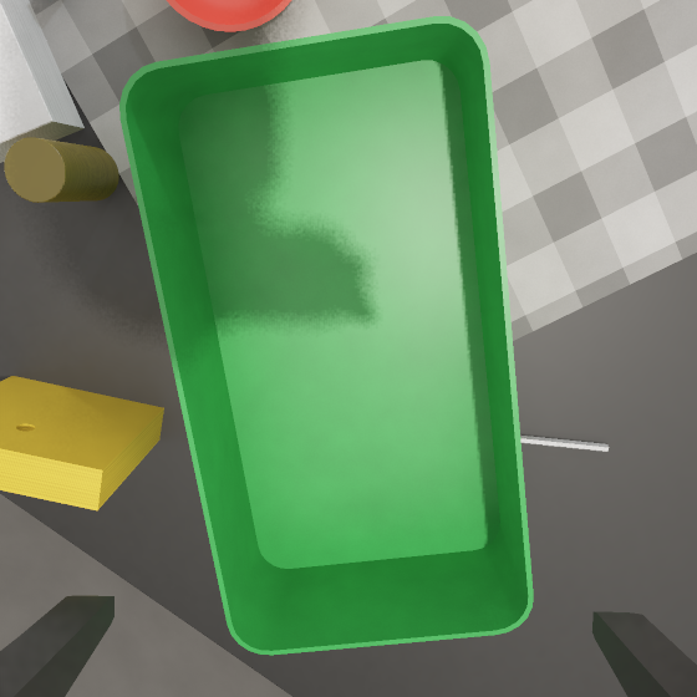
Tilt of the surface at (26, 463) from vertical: 90 deg
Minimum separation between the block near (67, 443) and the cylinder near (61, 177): 11 centimeters
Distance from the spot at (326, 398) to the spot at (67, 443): 14 centimeters
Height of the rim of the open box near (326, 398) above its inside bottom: 7 centimeters
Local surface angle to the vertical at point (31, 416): 0 deg
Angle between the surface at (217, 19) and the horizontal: 56 deg
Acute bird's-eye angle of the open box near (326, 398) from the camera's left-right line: 82 deg
